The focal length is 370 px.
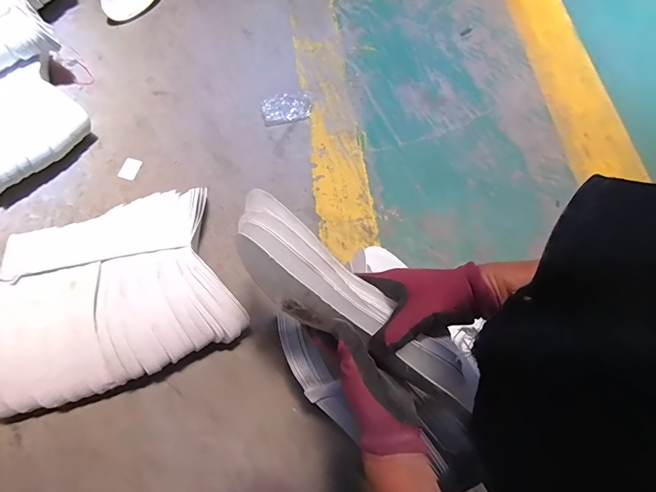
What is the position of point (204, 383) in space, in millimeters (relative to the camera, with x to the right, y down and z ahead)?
(-182, 202, 552)

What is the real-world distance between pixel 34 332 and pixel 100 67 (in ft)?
1.76

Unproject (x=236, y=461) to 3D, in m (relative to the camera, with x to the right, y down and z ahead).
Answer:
(-0.127, 0.298, 0.518)

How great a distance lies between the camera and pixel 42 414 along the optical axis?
0.51 m

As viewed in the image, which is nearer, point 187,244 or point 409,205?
point 187,244

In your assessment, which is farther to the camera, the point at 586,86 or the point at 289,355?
the point at 586,86

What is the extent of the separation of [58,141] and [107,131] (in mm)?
83

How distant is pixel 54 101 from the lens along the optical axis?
647mm

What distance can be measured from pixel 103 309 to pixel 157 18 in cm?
64.2

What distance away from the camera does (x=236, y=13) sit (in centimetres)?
79.6

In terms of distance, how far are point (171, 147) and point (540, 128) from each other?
0.68 meters

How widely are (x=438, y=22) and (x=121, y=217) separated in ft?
2.42

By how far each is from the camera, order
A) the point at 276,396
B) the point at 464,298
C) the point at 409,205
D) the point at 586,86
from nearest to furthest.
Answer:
1. the point at 464,298
2. the point at 276,396
3. the point at 409,205
4. the point at 586,86

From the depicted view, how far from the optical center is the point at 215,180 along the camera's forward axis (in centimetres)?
65.3

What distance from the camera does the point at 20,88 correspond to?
2.144 feet

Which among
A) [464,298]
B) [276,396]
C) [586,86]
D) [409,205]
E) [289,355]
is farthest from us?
[586,86]

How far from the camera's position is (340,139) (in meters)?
0.69

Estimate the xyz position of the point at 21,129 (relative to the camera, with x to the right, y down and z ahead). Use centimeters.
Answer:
(-51.6, -19.6, 62.9)

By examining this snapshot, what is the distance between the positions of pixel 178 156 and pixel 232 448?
485mm

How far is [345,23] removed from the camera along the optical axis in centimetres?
80.0

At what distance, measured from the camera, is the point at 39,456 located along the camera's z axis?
1.696 ft

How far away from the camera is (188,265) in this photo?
53.6 centimetres

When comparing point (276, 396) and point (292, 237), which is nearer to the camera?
point (292, 237)
